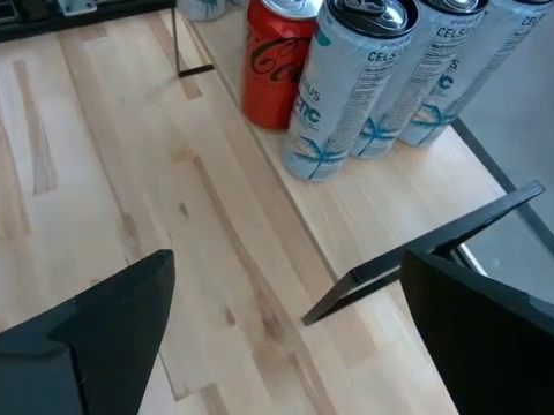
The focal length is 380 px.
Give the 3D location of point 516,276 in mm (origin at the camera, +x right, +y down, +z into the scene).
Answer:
(901, 259, 1445)

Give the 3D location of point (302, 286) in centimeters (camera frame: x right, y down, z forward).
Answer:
(3.0, 9.3, 44.5)

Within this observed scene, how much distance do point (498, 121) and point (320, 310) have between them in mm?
1835

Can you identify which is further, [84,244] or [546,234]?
[546,234]

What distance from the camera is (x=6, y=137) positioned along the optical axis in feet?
1.549

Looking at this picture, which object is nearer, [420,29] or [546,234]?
[420,29]

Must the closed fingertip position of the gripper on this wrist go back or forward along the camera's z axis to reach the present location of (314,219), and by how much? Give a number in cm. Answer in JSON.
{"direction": "forward", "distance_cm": 21.2}

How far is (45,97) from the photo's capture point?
50.9cm

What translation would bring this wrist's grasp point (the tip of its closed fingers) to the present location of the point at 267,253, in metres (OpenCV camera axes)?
(-0.018, 0.037, 0.347)

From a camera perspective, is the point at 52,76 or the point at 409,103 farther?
the point at 52,76

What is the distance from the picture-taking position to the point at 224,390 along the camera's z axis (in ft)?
1.253

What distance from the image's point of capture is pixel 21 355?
5.0 centimetres

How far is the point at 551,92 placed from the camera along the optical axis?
77.19 inches

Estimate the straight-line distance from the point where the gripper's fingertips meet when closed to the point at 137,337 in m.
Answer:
0.048

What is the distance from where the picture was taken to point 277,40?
26.3cm

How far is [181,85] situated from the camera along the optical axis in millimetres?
554

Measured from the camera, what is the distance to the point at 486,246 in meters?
1.486

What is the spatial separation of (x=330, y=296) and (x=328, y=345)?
123 mm

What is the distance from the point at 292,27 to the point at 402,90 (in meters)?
0.089

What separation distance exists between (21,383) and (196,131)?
0.499 meters

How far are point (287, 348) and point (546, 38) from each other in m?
2.570

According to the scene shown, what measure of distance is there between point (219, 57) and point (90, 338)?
0.378 metres

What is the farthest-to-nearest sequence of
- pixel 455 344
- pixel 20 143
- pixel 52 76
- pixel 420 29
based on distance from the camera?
1. pixel 52 76
2. pixel 20 143
3. pixel 420 29
4. pixel 455 344

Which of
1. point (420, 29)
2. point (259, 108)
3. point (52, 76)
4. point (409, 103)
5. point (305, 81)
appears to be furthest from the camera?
point (52, 76)

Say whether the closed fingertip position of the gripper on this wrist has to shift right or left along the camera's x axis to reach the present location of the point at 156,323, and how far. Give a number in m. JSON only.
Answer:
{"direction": "left", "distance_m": 0.035}

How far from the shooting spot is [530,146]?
5.801 ft

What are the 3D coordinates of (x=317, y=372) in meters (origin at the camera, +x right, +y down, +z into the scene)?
(0.043, 0.177, 0.404)
